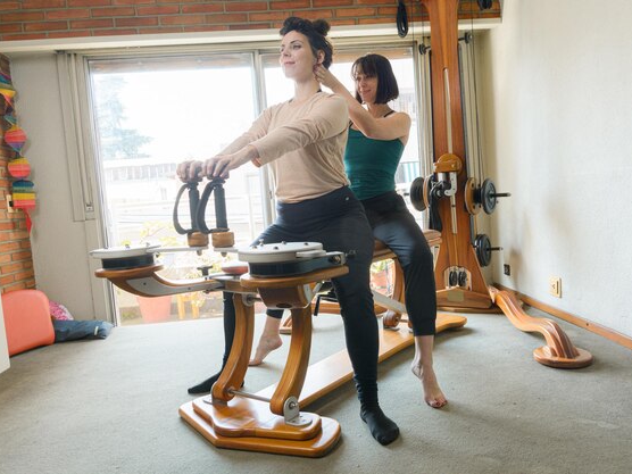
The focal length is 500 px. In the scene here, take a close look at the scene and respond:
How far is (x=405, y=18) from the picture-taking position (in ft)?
11.1

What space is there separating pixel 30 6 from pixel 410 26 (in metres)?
2.65

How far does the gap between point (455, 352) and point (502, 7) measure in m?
2.50

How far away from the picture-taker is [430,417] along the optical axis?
1702mm

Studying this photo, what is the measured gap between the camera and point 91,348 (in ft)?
9.92

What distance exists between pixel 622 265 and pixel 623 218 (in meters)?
0.22

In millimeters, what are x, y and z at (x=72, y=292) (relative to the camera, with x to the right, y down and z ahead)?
(-1775, 406, 3724)

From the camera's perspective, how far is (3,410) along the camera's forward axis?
2.07m

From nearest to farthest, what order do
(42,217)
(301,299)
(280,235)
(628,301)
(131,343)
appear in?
(301,299) → (280,235) → (628,301) → (131,343) → (42,217)

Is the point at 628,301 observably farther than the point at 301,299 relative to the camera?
Yes

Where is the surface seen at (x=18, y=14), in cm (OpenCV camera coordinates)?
(-201, -151, 347)

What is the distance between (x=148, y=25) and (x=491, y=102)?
2539 mm

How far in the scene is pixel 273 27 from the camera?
356cm

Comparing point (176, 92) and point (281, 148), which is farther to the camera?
point (176, 92)

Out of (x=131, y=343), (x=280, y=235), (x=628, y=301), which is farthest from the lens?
(x=131, y=343)

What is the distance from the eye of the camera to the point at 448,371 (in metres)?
2.16

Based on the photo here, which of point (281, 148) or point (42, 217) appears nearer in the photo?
point (281, 148)

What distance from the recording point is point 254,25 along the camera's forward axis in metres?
3.56

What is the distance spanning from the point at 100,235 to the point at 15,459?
233 centimetres

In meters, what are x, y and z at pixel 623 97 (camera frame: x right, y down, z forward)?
(1.39, -0.63, 2.24)

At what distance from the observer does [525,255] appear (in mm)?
3369

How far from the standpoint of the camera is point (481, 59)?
3.87 meters

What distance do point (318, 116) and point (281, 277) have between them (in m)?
0.55
